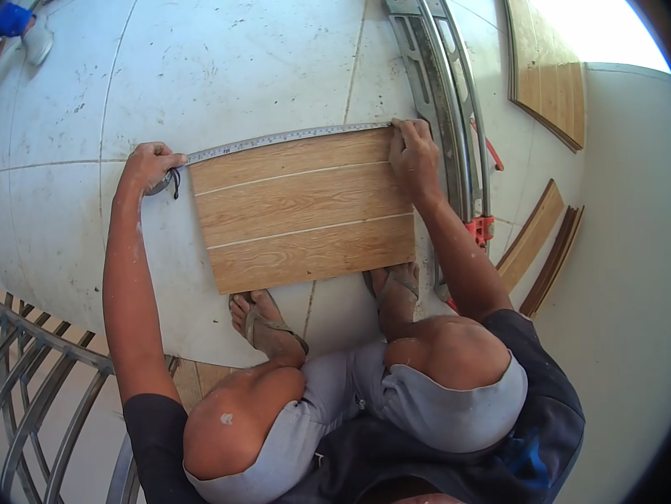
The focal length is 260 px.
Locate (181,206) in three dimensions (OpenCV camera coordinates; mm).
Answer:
(-296, -89, 431)

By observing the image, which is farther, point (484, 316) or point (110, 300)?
point (484, 316)

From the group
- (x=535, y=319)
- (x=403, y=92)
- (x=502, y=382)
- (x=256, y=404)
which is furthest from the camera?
(x=535, y=319)

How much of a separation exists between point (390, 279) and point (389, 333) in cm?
12.2

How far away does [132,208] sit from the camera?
10.97 inches

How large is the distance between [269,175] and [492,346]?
1.353ft

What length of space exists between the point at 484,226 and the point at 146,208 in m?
0.69

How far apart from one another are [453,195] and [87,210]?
0.82m

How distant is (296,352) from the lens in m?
0.53

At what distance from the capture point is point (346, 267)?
0.50 meters

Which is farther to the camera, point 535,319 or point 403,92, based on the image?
point 535,319

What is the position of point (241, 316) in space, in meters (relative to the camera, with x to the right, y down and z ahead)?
(-0.196, 0.136, 0.506)

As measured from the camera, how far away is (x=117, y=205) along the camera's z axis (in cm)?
26.6

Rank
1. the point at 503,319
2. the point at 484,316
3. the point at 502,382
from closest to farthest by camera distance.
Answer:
1. the point at 502,382
2. the point at 503,319
3. the point at 484,316

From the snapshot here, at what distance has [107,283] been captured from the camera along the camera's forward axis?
0.24 meters

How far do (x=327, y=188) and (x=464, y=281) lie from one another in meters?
0.28

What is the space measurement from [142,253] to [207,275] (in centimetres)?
20.4

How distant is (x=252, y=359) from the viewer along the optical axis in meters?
0.61

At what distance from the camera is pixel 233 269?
465 mm

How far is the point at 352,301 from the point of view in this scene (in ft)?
1.85

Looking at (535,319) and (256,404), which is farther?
(535,319)

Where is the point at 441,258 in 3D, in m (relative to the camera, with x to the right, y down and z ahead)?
(0.178, 0.011, 0.406)

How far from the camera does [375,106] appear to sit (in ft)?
1.39
